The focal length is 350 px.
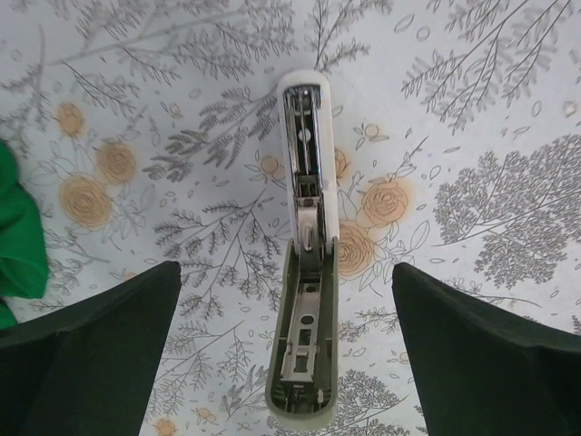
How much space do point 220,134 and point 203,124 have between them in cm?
1.2

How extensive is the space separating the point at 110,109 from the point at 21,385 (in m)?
0.199

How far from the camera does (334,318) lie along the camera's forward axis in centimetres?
16.4

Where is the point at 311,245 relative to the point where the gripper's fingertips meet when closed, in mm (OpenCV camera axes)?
(14, -7, 37)

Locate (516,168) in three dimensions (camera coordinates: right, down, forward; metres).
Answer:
(0.127, -0.031, 0.198)

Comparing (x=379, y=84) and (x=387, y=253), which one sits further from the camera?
(x=387, y=253)

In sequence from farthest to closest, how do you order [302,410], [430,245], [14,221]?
[14,221]
[430,245]
[302,410]

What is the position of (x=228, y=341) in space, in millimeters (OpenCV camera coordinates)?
(-49, 90, 269)

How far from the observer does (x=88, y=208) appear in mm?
248

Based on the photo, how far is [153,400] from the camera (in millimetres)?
302

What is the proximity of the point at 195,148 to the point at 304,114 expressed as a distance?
8.2 centimetres

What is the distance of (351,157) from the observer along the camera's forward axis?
0.210 metres

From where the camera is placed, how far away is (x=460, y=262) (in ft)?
0.726

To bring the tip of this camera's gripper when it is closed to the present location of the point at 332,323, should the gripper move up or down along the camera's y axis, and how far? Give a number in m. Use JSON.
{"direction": "down", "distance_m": 0.028}

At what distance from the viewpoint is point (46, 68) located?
21.9 cm

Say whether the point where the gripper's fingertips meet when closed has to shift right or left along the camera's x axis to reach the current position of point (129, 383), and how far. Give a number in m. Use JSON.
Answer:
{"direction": "left", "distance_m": 0.045}

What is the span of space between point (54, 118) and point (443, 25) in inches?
9.49

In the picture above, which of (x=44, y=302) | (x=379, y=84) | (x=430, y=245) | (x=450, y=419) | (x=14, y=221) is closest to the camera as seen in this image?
(x=450, y=419)

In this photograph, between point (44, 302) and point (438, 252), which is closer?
point (438, 252)

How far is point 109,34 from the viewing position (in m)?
0.206

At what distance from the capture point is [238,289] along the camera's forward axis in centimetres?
25.2

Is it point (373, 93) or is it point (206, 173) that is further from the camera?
point (206, 173)

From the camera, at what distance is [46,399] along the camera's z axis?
70mm

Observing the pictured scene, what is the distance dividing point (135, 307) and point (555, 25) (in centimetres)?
22.7

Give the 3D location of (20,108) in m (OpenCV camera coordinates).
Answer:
(-0.180, -0.075, 0.230)

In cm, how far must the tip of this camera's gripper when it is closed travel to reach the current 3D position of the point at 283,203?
8.2

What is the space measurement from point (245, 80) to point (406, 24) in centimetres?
9.2
